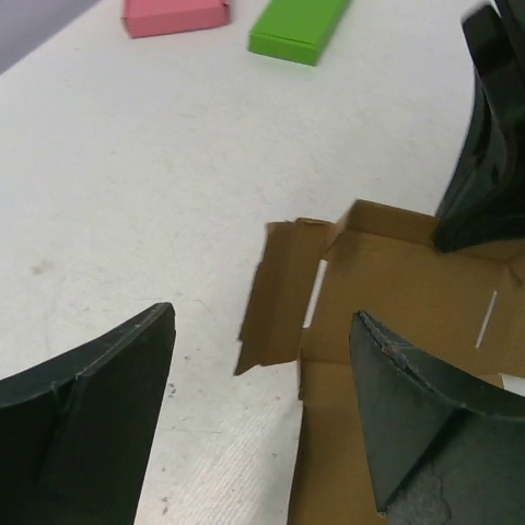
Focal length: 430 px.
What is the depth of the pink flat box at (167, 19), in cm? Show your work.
Real span ≈ 13.1 cm
Edges: (121, 19), (230, 19)
Apparent span = 230 − 121 = 109 px
Depth = focal length × real span ÷ apparent span = 430 × 13.1 ÷ 109 = 51.7 cm
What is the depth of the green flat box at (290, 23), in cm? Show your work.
Real span ≈ 8.8 cm
Edges: (258, 17), (332, 33)
Apparent span = √((332 − 258)² + (33 − 17)²) = 76 px
Depth = focal length × real span ÷ apparent span = 430 × 8.8 ÷ 76 = 49.8 cm
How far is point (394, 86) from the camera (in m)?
0.462
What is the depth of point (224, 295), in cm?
36.4
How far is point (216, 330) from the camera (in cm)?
35.0
